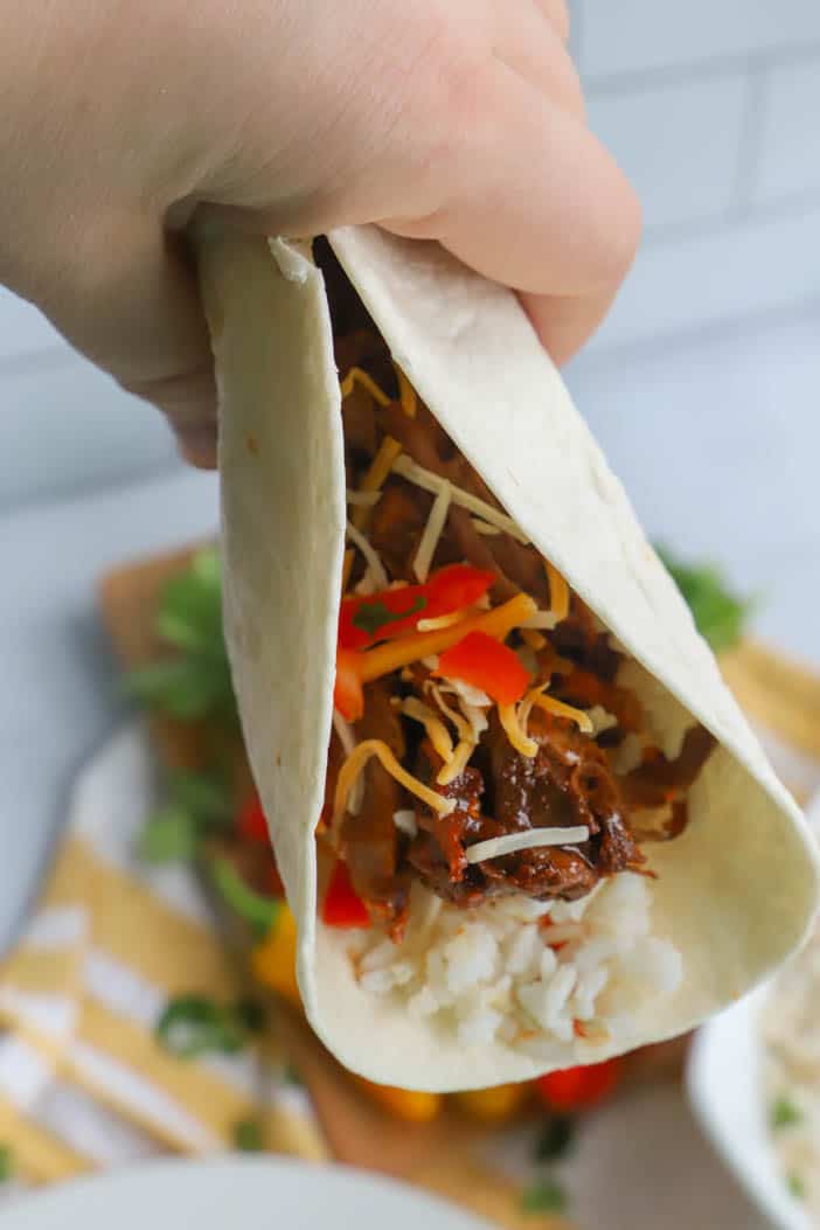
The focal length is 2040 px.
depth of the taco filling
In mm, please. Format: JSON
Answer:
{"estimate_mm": 323}
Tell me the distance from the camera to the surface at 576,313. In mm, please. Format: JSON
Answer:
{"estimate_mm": 358}
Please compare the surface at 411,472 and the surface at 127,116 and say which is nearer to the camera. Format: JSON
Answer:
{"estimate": "surface at 127,116"}
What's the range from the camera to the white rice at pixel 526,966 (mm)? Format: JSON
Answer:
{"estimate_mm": 333}
